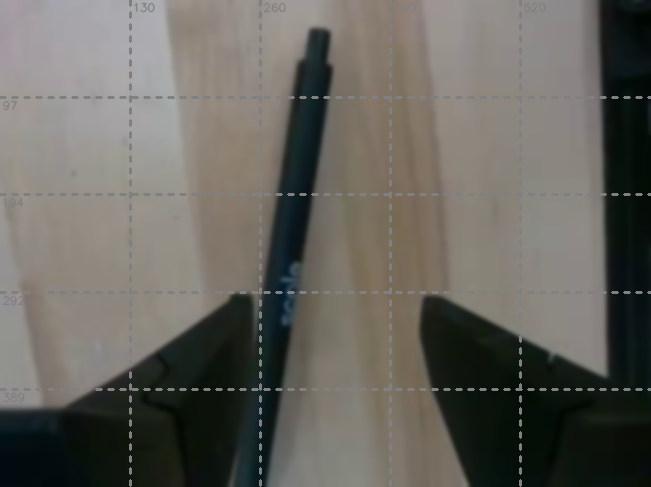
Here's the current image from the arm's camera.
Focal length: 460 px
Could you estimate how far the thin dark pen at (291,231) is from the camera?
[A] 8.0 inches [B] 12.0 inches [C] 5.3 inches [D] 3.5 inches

[C]

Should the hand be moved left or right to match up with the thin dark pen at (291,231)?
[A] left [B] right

[A]

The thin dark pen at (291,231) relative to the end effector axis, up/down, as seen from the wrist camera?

Up by 0.4 inches

